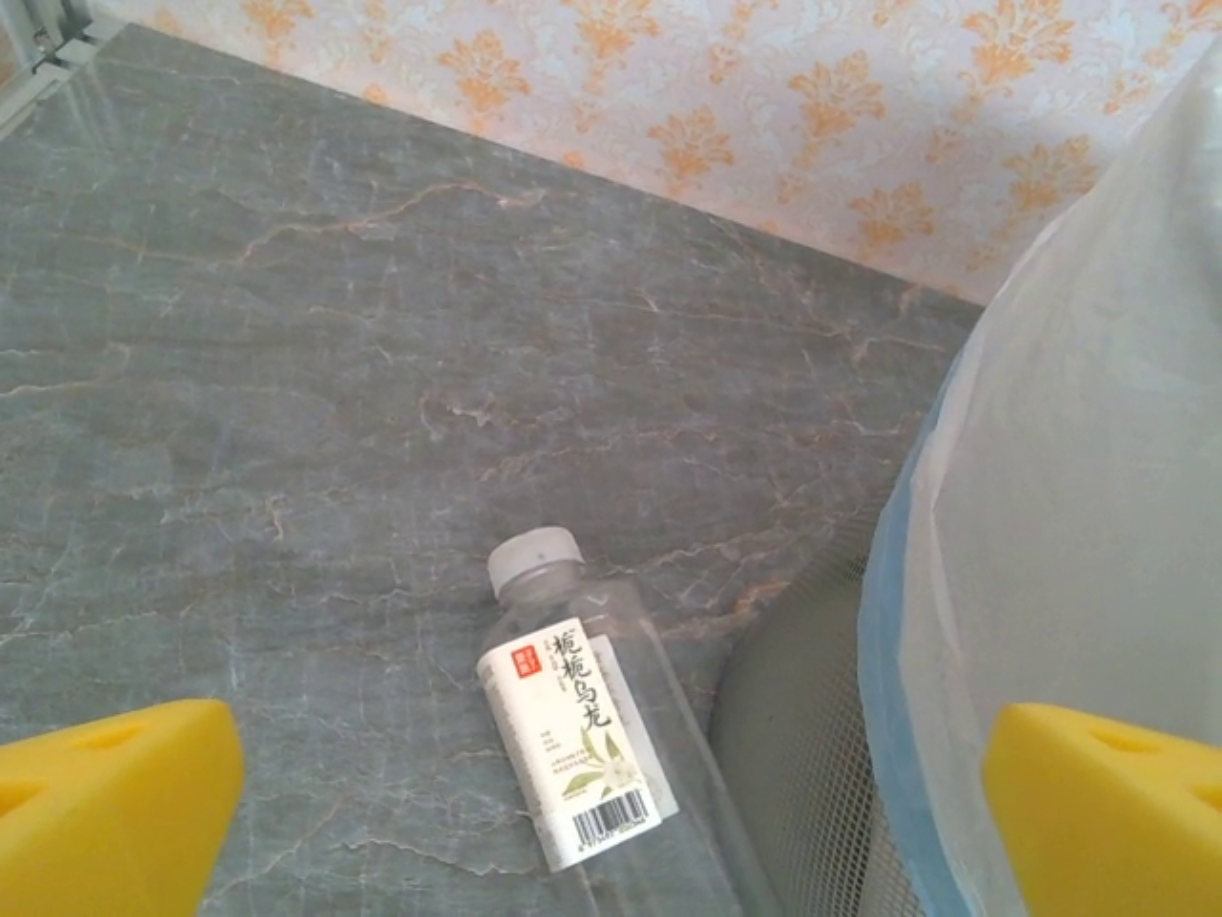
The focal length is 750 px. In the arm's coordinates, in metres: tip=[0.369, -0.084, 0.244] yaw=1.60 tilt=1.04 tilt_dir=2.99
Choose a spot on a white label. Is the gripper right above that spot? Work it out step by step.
White label: pixel (569, 746)
Where the gripper would land: (449, 867)
Error right in the image ~ 0.035 m
Error up in the image ~ 0.036 m
Image right, in the arm's axes = (cos(yaw), sin(yaw)) = (cos(1.60), sin(1.60)) = (-0.029, 1.000)
Image up, in the arm's axes = (-sin(yaw), cos(yaw)) = (-1.000, -0.029)
Move = error right * image right + error up * image up = 0.035 * (-0.029, 1.000) + 0.036 * (-1.000, -0.029) = (-0.037, 0.034) m
Goal = tip + move = (0.369, -0.084) + (-0.037, 0.034) = (0.332, -0.050) m
Length of the move = sqrt((-0.037)**2 + 0.034**2) = 0.050 m
Lined up (within 0.02 m)? 0.050 >= 0.02, so no
